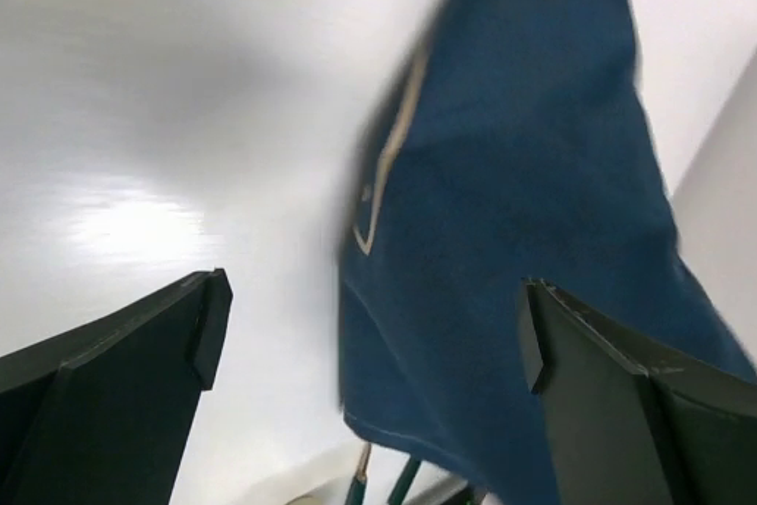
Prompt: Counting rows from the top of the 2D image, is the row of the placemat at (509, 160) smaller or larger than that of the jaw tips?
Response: smaller

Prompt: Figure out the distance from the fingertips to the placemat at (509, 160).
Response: 16.3 centimeters

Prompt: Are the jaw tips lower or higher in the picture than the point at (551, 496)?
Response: higher

